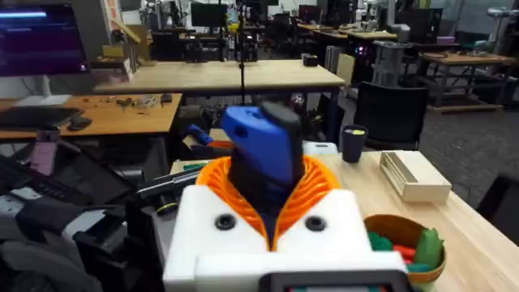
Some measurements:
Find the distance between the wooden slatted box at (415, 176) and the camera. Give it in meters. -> It's about 0.768 meters away.
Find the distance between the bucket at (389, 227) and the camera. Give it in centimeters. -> About 56.6 centimeters.
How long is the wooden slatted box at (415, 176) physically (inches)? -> Best guess, 7.8 inches.
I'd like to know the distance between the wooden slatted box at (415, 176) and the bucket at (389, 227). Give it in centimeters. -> It comes to 26.4 centimeters.
